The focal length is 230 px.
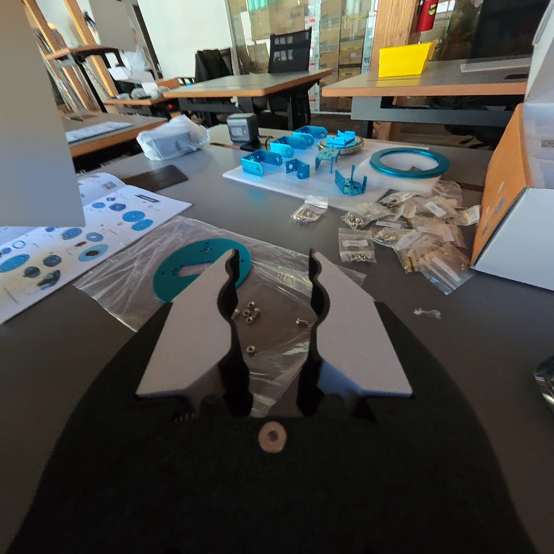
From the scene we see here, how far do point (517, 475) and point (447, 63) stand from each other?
179.7 centimetres

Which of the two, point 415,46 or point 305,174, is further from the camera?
point 415,46

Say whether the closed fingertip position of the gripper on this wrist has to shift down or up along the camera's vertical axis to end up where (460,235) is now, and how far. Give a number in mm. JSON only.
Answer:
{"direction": "up", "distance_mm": 34}

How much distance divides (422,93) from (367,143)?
0.680 metres

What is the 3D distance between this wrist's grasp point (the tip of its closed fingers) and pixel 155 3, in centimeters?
755.3

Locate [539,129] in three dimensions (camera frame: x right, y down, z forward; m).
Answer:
(0.336, -0.189, 0.298)

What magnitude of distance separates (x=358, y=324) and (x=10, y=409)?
0.283 metres

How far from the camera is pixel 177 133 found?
599 mm

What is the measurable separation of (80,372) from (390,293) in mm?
293

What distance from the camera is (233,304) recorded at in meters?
0.109

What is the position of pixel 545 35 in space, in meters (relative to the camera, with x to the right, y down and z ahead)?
(0.378, -0.341, 0.328)

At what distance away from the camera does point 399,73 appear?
1.105 m

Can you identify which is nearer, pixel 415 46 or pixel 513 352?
pixel 513 352

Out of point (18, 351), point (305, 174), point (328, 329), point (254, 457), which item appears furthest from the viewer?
point (305, 174)

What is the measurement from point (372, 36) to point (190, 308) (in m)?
4.590

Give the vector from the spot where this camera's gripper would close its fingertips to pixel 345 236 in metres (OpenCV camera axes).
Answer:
(0.087, -0.035, 0.139)

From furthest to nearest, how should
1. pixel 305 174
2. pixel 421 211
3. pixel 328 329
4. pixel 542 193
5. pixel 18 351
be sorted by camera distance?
pixel 305 174
pixel 421 211
pixel 18 351
pixel 542 193
pixel 328 329

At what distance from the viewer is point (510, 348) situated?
6.98 inches

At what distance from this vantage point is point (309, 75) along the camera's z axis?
1.578 metres

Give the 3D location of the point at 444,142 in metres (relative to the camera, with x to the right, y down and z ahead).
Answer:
(1.738, -1.397, 2.407)

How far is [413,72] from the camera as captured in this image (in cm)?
108.1

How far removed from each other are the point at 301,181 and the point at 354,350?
0.398 meters

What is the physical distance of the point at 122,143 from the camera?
0.988m

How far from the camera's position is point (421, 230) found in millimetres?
268

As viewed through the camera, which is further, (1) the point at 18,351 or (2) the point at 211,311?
(1) the point at 18,351

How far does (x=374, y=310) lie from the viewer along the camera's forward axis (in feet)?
0.292

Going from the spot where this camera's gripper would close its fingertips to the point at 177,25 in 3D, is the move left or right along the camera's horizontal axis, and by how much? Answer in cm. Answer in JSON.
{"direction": "left", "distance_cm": 201.1}
